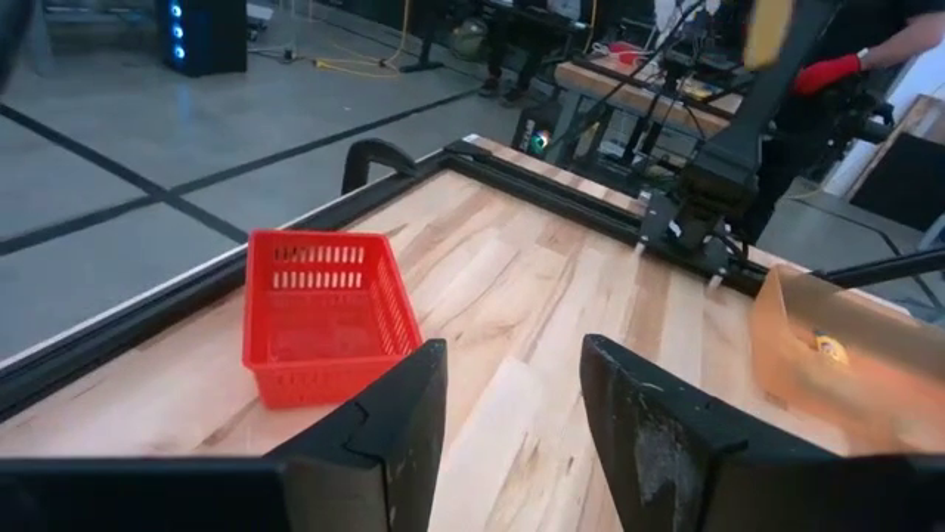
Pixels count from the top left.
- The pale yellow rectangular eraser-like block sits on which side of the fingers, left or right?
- Right
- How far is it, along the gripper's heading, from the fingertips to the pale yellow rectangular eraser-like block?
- ~115mm
